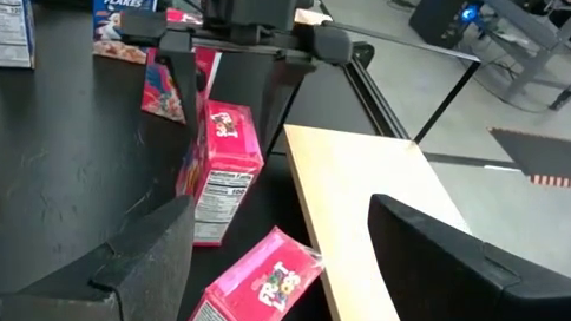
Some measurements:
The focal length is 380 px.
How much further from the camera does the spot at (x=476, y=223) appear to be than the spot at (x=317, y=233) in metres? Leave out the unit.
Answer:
1.6
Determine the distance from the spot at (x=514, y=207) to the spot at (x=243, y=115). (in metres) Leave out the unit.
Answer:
2.3
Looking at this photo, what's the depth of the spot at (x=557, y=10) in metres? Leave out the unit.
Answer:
3.3
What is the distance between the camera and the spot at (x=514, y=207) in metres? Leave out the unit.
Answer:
2.2
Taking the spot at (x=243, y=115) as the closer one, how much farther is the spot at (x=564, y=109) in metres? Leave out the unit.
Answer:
3.1
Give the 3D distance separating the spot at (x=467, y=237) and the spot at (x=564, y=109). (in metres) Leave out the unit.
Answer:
4.1
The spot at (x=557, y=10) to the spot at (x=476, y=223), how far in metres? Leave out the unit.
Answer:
2.4
